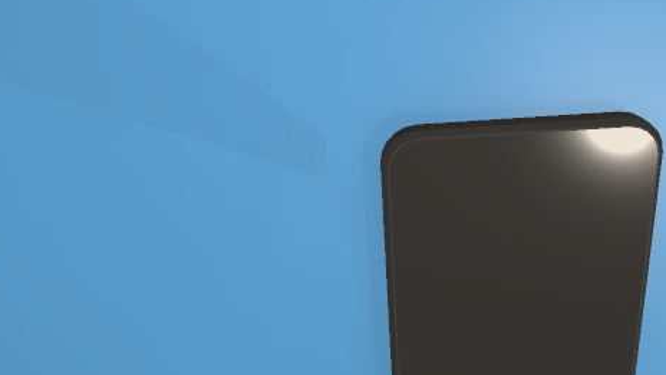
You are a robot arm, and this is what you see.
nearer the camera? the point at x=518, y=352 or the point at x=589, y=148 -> The point at x=589, y=148, by the look of it.
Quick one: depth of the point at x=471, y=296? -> 171 mm, roughly.
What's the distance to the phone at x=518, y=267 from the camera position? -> It's 167 mm away.
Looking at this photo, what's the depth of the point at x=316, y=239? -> Roughly 174 mm from the viewpoint.
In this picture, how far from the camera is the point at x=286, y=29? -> Estimated at 152 mm.
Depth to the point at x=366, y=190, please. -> Roughly 168 mm.
